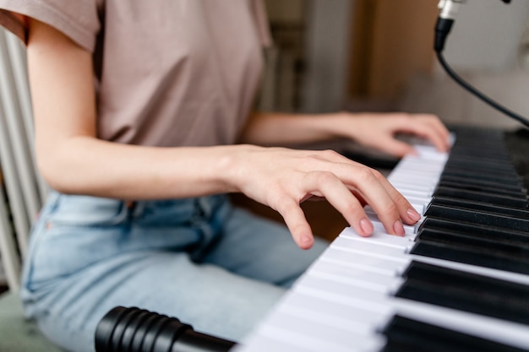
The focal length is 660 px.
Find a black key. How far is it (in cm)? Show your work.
Pixel: (482, 197)
Endpoints: (435, 191), (526, 203)
Span in the image = sqrt((526 - 435)^2 + (203 - 191)^2) = 92 px
Physical span: about 8.0 cm
Depth = focal length * physical span / span in the image = 660 * 8.0 / 92 = 57.4 cm
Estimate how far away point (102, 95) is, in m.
0.70
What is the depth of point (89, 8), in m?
0.63
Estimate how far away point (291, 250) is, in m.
0.84
